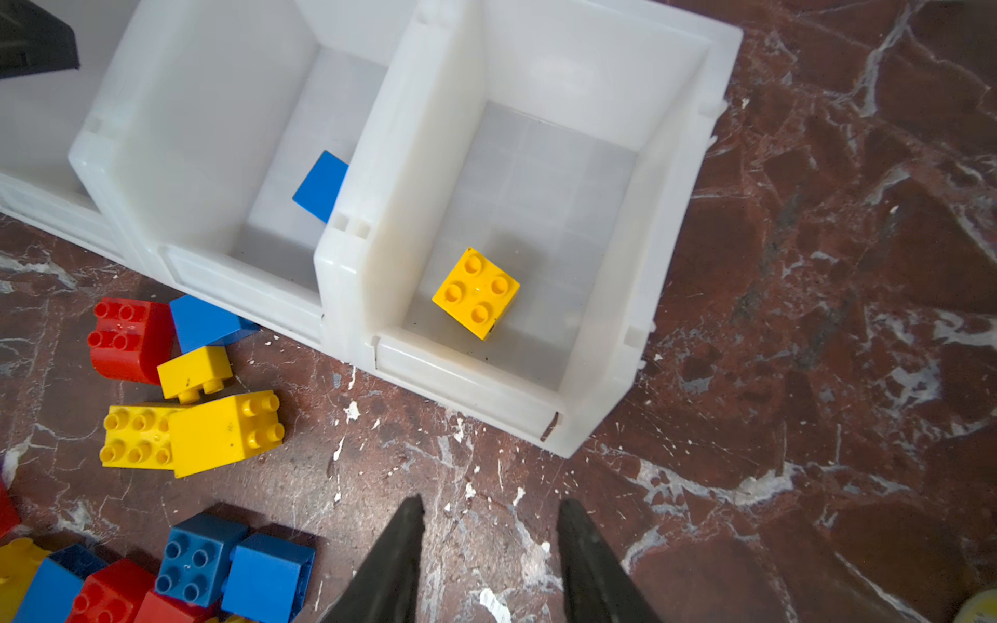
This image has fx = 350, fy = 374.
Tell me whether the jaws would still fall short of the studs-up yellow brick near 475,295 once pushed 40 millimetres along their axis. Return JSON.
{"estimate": true}
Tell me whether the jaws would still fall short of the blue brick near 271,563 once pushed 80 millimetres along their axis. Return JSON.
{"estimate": false}
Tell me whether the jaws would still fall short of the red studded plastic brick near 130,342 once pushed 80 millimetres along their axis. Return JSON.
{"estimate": true}
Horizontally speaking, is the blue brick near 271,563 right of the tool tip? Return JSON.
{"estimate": false}
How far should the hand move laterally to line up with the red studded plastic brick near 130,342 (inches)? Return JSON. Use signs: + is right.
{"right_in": -8}
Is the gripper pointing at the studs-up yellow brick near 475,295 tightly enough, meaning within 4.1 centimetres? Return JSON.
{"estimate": true}
